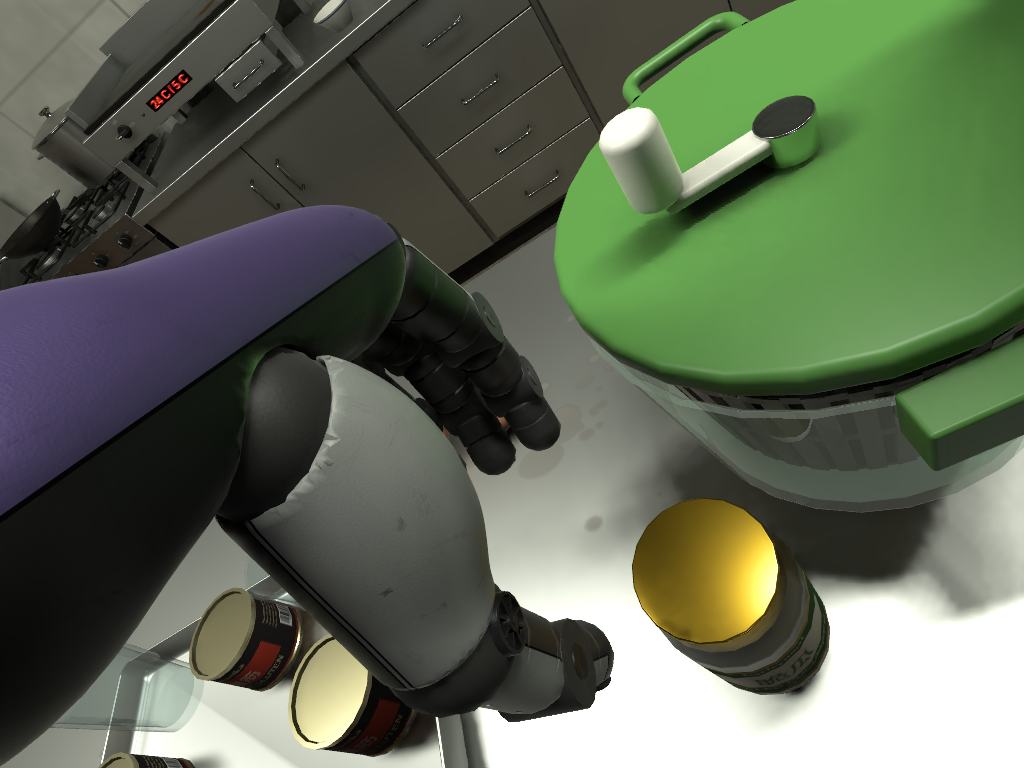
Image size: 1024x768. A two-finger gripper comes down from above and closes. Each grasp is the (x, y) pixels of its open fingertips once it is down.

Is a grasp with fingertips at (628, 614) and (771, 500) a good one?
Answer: Yes

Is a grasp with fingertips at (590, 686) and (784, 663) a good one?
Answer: No

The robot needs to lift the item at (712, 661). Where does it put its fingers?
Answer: [[655, 656], [793, 523]]

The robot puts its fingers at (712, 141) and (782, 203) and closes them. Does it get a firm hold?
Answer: Yes

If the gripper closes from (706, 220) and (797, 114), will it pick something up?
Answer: No

